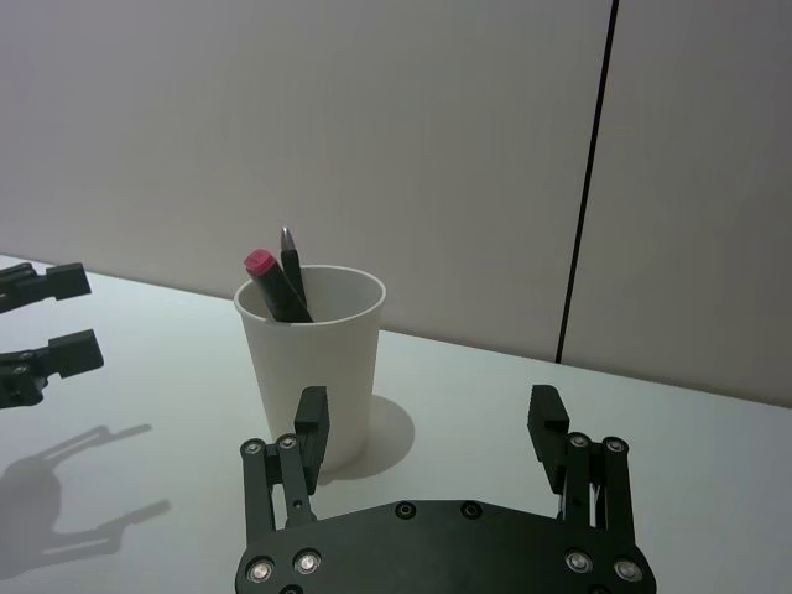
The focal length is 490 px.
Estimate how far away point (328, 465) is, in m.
0.309
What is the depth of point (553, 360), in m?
0.446
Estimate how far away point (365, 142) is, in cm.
42.7
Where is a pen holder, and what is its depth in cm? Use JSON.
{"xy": [331, 352], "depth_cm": 26.5}
